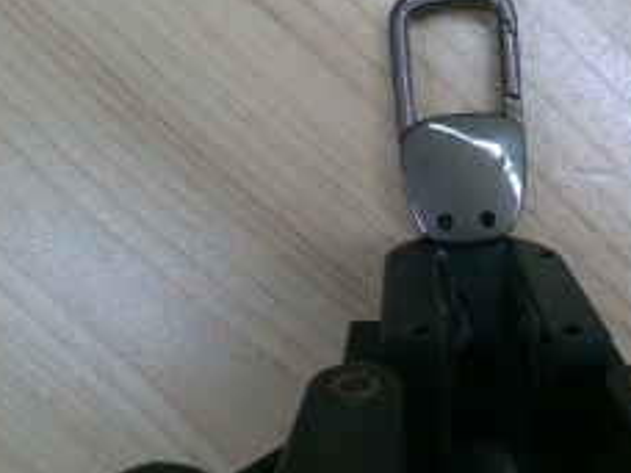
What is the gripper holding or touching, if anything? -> the dark strap of a keyring-style clip
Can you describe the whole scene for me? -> A black gripper reaches in from the bottom right over a pale surface with a wood-grain pattern. Between its jaws is the dark strap of a shiny grey metal clip, which points towards the top of the picture. Most of the surface on the left is bare.
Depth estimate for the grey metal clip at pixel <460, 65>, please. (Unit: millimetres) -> Approx. 104 millimeters
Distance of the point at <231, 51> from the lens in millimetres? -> Approx. 112 millimeters
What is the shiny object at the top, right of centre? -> It is a grey metal clip with a loop like a carabiner.
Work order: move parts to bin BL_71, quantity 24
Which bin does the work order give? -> BL_71
